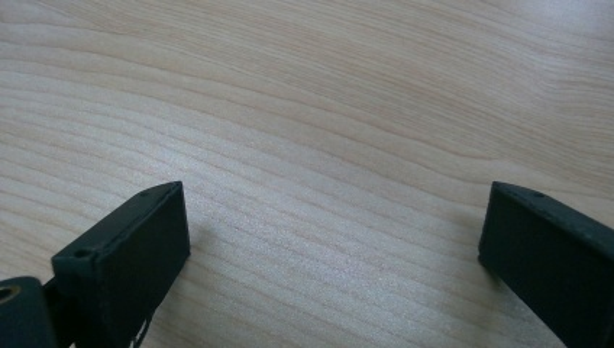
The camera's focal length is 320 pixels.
Q1. Taking the spot at [548, 273] as the closer one, how much farther is the spot at [484, 87] in centimetres? Return JSON.
A1. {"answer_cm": 6.2}

Q2. How far back from the lens is the spot at [416, 334] in centimetres? Return JSON.
A2. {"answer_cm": 8.8}

Q3. please estimate depth for the spot at [100, 116]
[centimetres] Return JSON.
A3. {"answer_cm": 12.1}

Q4. How far does the camera sit from the spot at [116, 137] in centimetres? Return JSON.
A4. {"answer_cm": 11.7}

